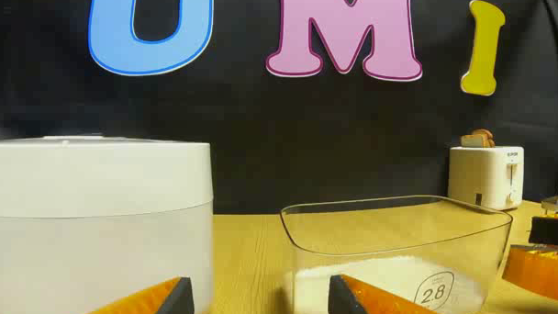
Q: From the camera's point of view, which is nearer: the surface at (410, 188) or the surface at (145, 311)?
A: surface at (145, 311)
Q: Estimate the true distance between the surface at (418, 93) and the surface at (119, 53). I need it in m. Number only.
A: 0.658
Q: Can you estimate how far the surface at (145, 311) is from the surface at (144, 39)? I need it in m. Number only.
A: 0.582
